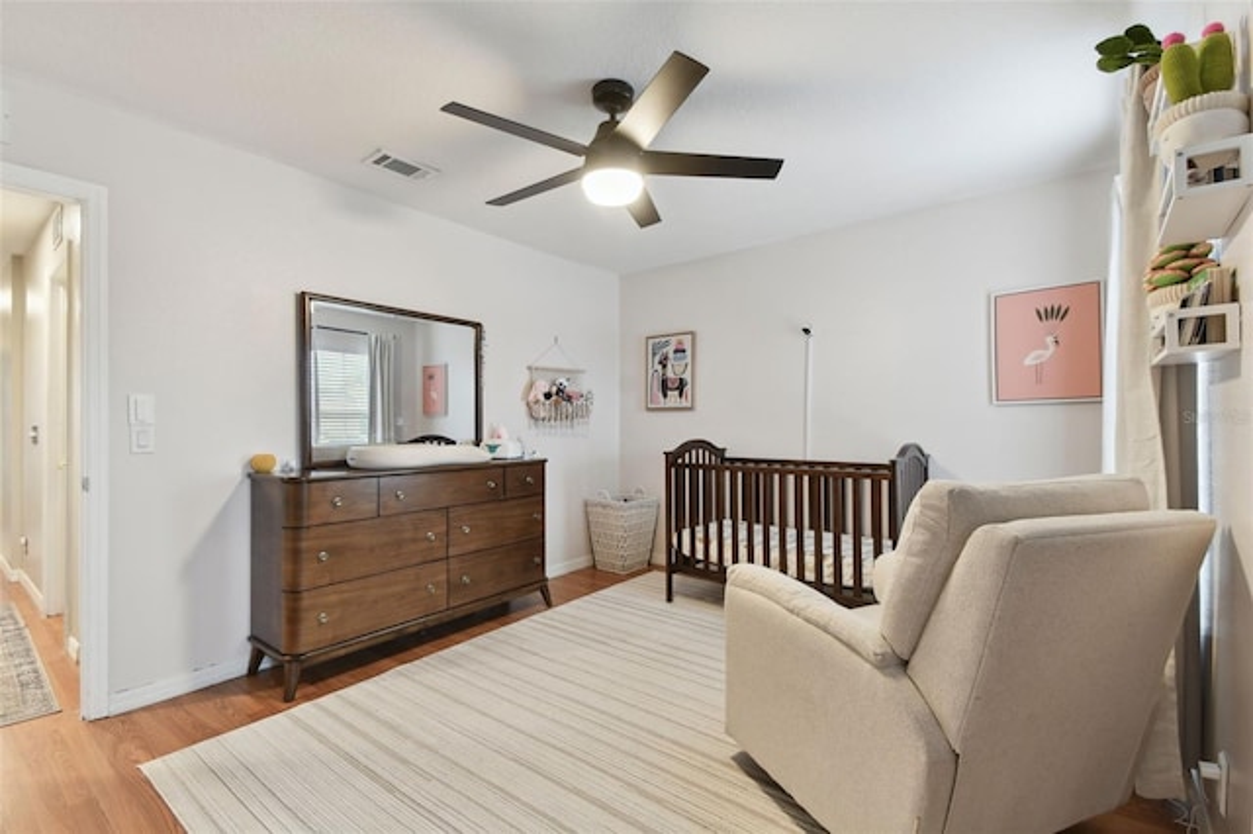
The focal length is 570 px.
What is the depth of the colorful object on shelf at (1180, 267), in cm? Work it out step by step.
Endpoints: (1144, 280), (1216, 261)
Real span ≈ 18.5 cm
Apparent span = √((1216 − 1144)² + (280 − 261)²) = 74 px
Depth = focal length × real span / apparent span = 570 × 18.5 / 74 = 142.5 cm
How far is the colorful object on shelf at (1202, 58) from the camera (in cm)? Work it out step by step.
Endpoints: (1159, 73), (1234, 55)
Real span ≈ 17.0 cm
Apparent span = √((1234 − 1159)² + (73 − 55)²) = 77 px
Depth = focal length × real span / apparent span = 570 × 17.0 / 77 = 125.8 cm
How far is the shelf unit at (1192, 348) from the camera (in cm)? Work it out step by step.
Endpoints: (1151, 339), (1242, 331)
Real span ≈ 20.8 cm
Apparent span = √((1242 − 1151)² + (339 − 331)²) = 91 px
Depth = focal length × real span / apparent span = 570 × 20.8 / 91 = 130.3 cm
